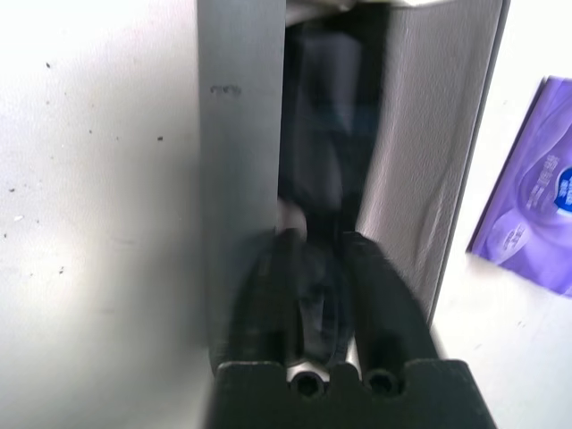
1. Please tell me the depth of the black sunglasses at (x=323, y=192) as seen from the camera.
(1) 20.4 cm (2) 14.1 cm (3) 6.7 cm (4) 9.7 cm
(2)
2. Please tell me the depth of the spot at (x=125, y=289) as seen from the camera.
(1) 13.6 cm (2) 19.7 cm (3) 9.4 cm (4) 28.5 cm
(1)
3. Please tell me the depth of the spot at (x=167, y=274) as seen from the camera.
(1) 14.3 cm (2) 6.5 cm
(1)
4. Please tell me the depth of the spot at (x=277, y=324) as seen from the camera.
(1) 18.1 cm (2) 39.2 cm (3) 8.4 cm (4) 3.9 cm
(3)
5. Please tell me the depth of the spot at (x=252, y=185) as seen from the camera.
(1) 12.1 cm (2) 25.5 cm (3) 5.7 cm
(1)
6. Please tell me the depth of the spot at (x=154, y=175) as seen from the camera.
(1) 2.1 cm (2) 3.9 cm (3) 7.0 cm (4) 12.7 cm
(4)
